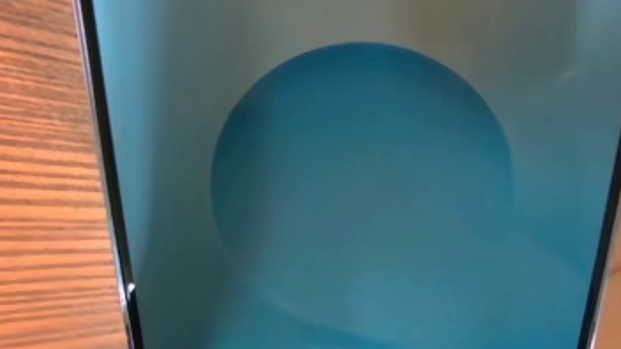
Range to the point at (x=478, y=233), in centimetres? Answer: Around 7.9 cm
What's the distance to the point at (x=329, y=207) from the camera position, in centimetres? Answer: Around 7.9 cm
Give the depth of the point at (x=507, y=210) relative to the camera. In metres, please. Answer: Around 0.078 m
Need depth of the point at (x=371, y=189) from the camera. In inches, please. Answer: Around 3.0 in
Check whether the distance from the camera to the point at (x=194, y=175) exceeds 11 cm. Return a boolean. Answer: False
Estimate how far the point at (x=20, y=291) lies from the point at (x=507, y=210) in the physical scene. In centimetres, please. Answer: Around 16.6 cm
